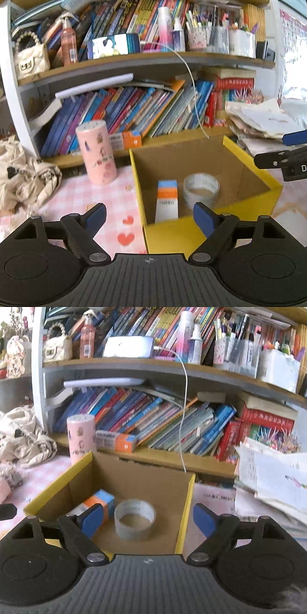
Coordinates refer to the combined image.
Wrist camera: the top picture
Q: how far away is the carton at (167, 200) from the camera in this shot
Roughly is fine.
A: 33 cm.
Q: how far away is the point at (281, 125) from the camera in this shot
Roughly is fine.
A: 49 cm.
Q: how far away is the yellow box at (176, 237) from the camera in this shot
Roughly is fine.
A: 23 cm.
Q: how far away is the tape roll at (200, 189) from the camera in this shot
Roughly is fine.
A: 41 cm.
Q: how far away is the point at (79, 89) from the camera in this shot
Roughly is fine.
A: 41 cm.
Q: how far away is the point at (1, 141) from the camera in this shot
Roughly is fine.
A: 42 cm.
